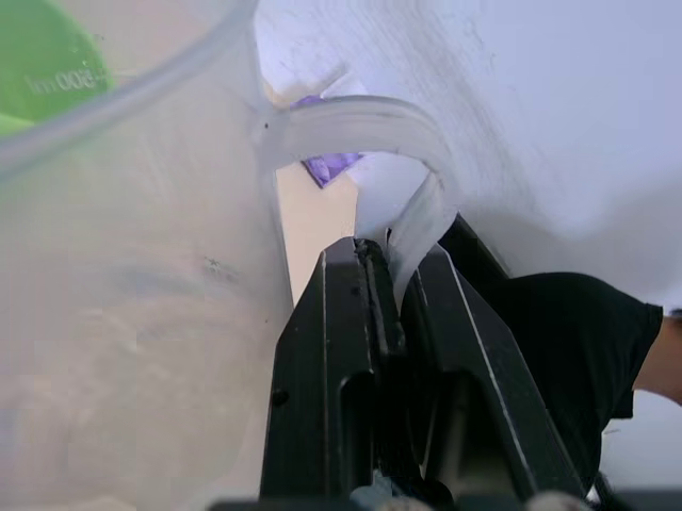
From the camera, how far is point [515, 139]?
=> 73.3 cm
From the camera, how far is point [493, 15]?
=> 56.7 cm
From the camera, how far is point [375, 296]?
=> 6.7 cm
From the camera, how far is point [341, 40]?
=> 63.0 cm
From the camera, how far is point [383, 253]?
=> 7.5 cm
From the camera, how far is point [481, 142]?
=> 74.9 cm
